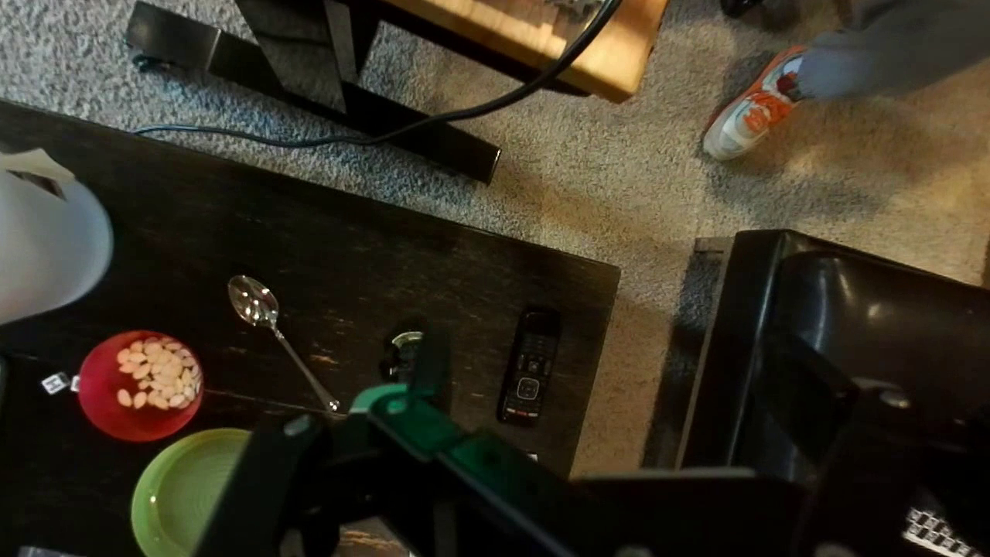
Looking at the black remote, how wide is it? Report lengths in centimeters. Digits only. -> 5.2
Okay, and how long is the black remote? Report lengths in centimeters. Digits only. -> 15.4
What's the depth of the pink bowl located at <101, 394> in this frame? Report lengths in centimeters. Digits only. -> 62.6
Work out how far the pink bowl located at <101, 394> is from the green bowl located at <182, 488>. Report lengths in centimeters. Digits only. -> 13.9
